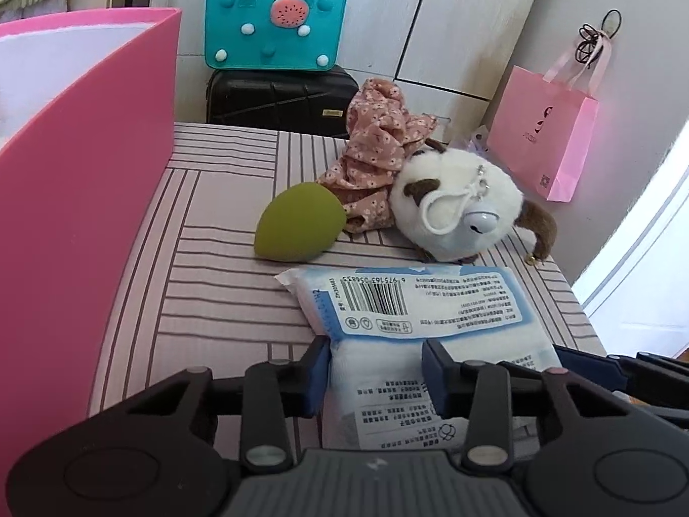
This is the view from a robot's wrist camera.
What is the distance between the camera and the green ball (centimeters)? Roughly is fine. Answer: 20 centimetres.
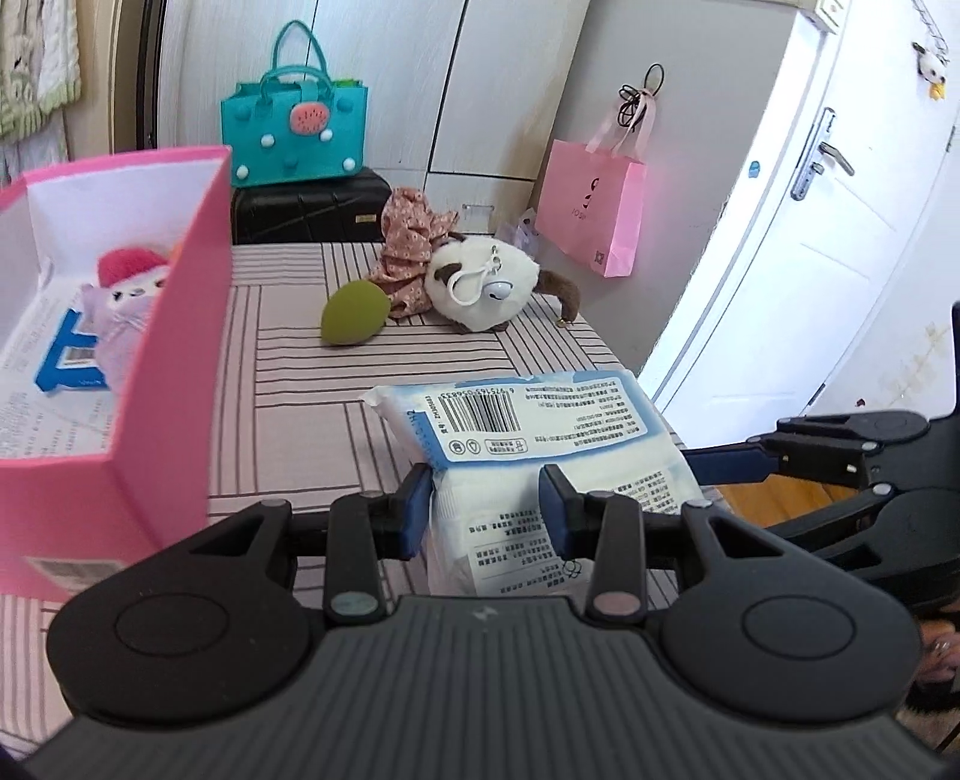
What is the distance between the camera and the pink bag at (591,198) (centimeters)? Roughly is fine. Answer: 94 centimetres.
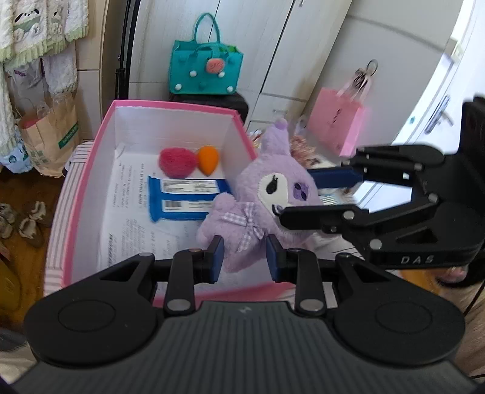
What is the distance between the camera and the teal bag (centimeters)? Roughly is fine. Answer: 80 centimetres.
